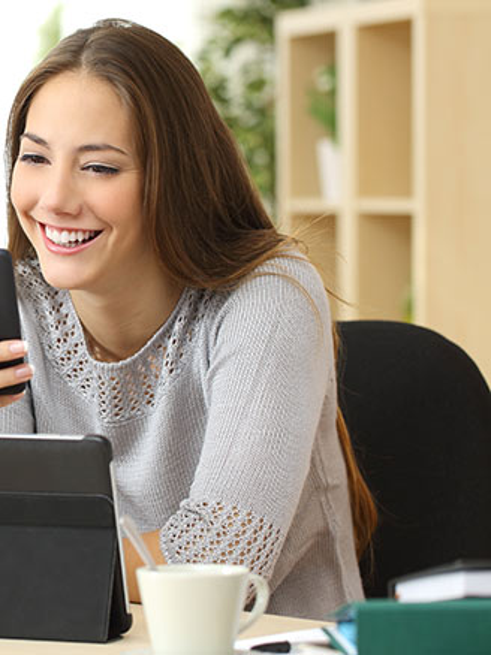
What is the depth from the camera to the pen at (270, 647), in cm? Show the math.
Opposite edges: (249, 648), (292, 648)
Actual span across the line of sight ≈ 3.5 cm
Span in the image = 292 - 249 = 43 px
Focal length ≈ 3610 px
Distance from the camera = focal length * actual span / span in the image = 3610 * 3.5 / 43 = 293.8 cm
